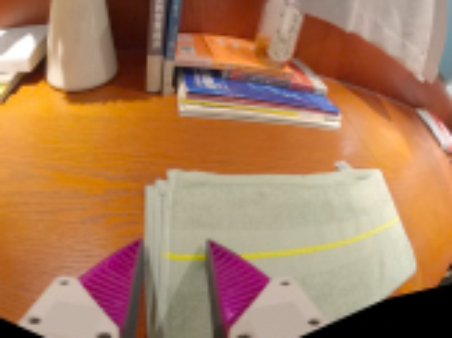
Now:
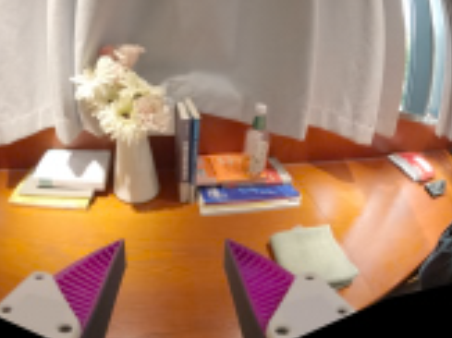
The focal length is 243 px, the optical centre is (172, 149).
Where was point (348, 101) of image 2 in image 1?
[395, 13]
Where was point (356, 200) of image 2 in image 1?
[400, 145]
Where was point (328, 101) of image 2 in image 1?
[371, 5]
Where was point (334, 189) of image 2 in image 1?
[374, 122]
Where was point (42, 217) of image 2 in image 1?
out of view
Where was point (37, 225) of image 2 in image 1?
out of view
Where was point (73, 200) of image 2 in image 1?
out of view
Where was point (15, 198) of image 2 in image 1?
out of view
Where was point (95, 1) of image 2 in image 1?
out of view
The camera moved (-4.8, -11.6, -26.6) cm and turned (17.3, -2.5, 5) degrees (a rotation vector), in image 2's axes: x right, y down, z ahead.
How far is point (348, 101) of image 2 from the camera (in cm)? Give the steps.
Same point in image 1: (395, 13)
Lens distortion: too large to triangulate
Estimated depth: about 61.8 cm
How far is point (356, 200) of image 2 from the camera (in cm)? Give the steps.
Same point in image 1: (400, 145)
Lens distortion: too large to triangulate
Estimated depth: about 60.0 cm
